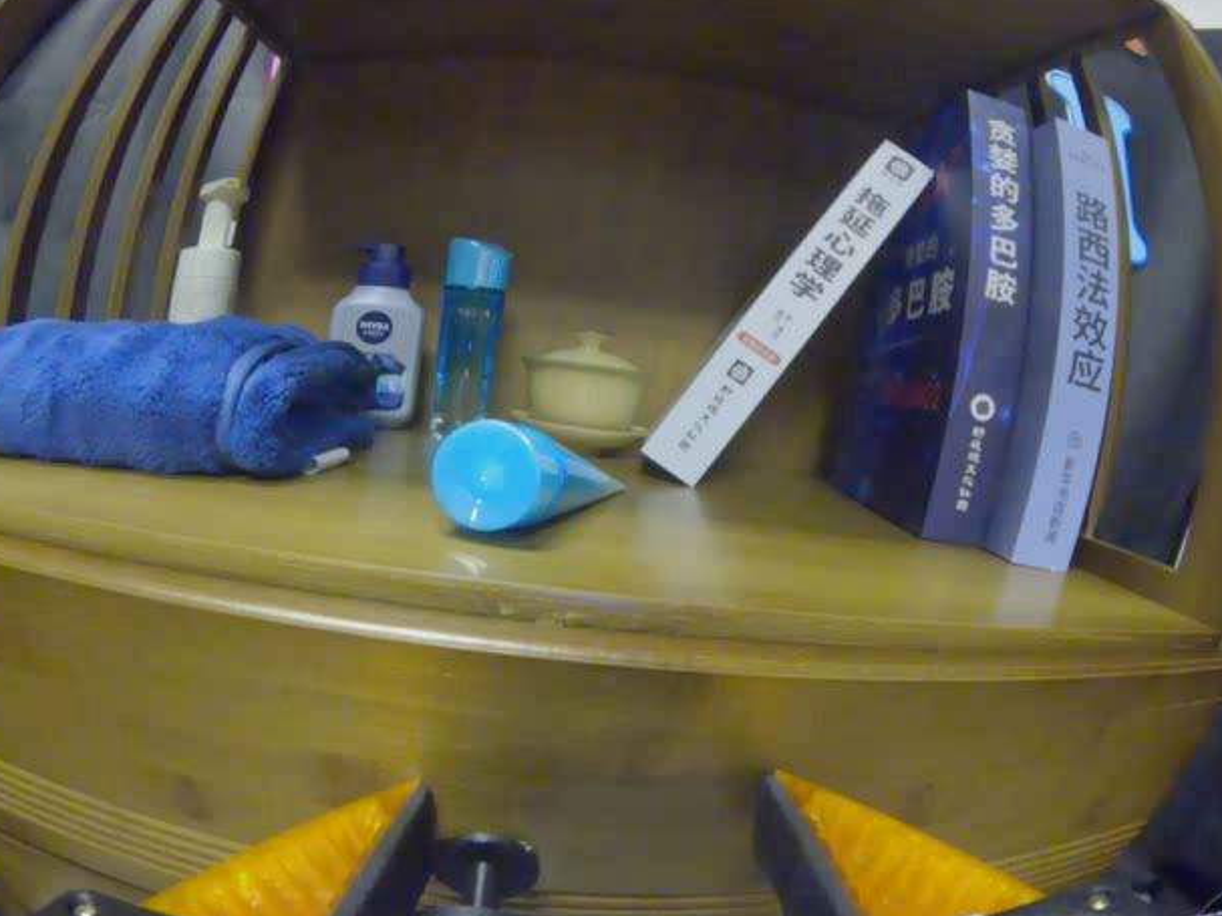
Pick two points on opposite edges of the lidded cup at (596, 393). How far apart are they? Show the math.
Physical size ≈ 6.8 cm
Opposite edges: (528, 393), (643, 393)
Size in the image = 643 − 528 = 115 px
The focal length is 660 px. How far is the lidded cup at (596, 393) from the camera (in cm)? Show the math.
Distance from the camera = focal length × physical size / size in the image = 660 × 6.8 / 115 = 39.0 cm
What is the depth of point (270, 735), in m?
0.14
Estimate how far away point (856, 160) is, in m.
0.43
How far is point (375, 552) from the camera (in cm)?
14.9
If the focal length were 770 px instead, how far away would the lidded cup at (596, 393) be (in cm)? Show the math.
Distance from the camera = focal length × physical size / size in the image = 770 × 6.8 / 115 = 45.5 cm
